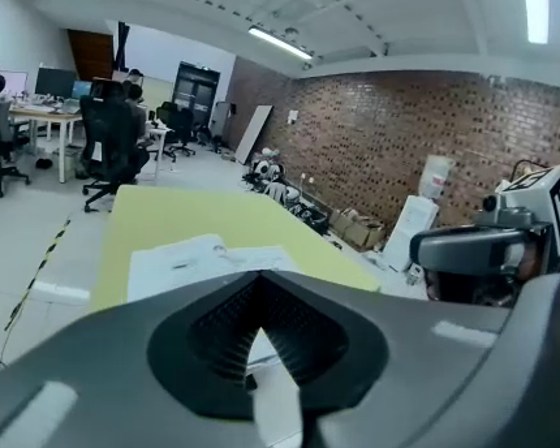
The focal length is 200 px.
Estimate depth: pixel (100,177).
roughly 123.4 cm
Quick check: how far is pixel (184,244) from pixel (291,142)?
roughly 414.7 cm
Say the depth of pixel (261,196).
roughly 88.0 cm
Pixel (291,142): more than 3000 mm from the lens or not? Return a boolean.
true
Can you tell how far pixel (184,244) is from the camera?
roughly 37.5 cm
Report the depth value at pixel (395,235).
roughly 221.2 cm
